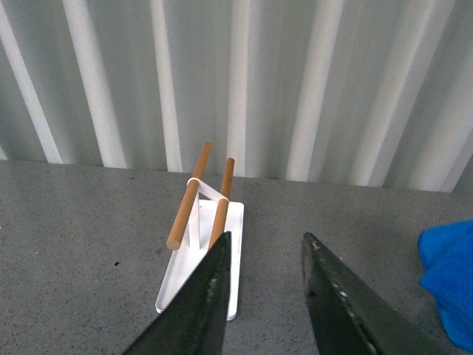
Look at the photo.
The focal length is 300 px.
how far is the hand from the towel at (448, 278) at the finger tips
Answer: 34.5 cm
